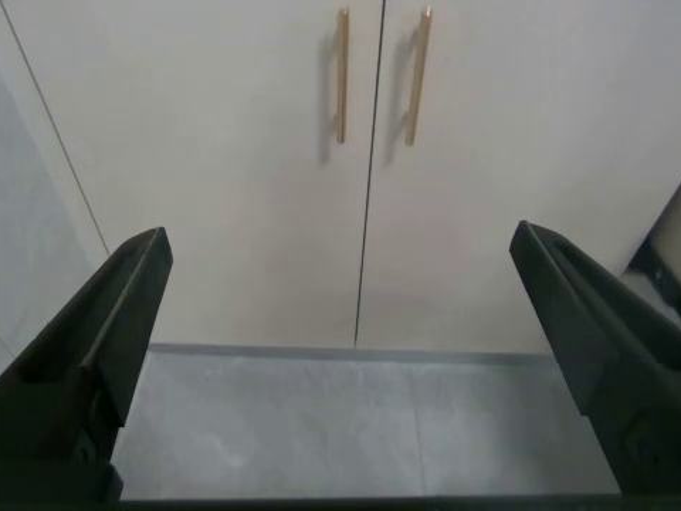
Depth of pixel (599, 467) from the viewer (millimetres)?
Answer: 823 mm.
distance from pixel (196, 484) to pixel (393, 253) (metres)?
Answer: 0.522 m.
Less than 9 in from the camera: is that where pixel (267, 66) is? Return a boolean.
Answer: False
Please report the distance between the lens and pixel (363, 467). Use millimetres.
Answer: 811 mm.
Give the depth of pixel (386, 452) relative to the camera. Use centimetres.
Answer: 83.3 cm.
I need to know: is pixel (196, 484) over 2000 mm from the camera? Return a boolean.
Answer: False
